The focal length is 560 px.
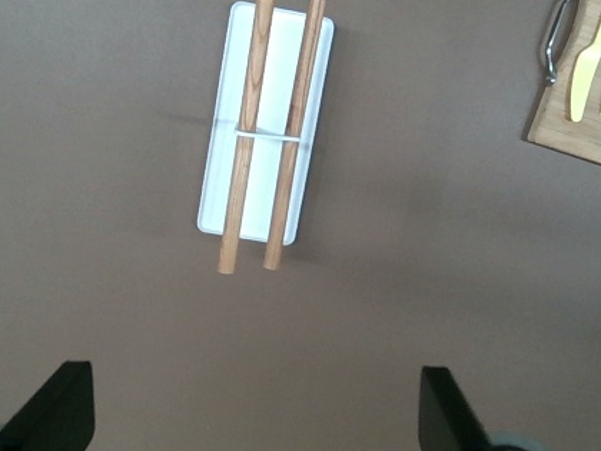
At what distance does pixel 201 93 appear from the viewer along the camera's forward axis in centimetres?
56.6

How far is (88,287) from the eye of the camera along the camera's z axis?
1.984 ft

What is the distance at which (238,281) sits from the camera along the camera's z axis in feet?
2.020

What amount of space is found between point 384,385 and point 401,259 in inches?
5.96

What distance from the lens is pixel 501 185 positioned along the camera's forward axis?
610 millimetres

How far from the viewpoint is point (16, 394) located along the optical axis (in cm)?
62.8

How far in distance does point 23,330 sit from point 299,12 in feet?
1.486

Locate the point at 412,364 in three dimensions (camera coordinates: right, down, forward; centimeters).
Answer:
(12.9, 15.9, 65.2)

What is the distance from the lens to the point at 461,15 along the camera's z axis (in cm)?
56.5

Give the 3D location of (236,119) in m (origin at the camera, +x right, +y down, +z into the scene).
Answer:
(-0.065, -0.109, 0.564)

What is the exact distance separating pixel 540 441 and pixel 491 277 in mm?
221

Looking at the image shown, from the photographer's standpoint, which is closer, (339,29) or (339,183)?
(339,29)

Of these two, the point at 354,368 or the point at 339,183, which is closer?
the point at 339,183

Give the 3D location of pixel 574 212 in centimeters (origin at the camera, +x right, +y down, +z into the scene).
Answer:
(30.7, -1.5, 62.3)

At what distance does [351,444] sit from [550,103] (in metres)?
0.446

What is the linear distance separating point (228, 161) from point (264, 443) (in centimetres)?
33.4

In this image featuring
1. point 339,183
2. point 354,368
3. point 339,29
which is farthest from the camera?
point 354,368

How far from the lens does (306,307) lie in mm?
627

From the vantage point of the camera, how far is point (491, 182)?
0.609m

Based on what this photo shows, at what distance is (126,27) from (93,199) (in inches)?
7.16

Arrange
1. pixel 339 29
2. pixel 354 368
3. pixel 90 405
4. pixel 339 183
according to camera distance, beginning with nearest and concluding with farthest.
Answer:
pixel 90 405, pixel 339 29, pixel 339 183, pixel 354 368

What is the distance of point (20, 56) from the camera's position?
1.787ft

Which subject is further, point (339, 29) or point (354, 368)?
point (354, 368)
